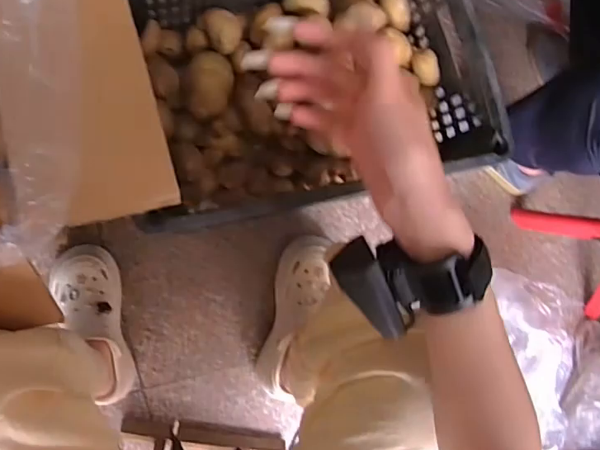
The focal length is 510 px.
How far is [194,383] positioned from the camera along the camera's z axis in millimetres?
786

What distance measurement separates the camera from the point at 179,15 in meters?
0.70

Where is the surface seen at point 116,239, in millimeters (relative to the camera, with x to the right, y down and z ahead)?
(-289, 24, 769)

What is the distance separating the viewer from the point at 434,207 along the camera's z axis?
28.0 cm

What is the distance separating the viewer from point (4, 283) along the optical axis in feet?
1.17

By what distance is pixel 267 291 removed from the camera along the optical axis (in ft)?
2.73

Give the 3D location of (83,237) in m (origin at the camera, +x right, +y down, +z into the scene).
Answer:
(-0.342, 0.021, 0.753)

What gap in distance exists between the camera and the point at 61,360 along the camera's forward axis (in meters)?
0.41

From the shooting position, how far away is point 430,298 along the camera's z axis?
296 mm

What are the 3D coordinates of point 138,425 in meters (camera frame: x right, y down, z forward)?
(-0.243, 0.332, 0.759)

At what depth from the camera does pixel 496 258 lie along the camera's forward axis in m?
0.93

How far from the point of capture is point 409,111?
11.04 inches
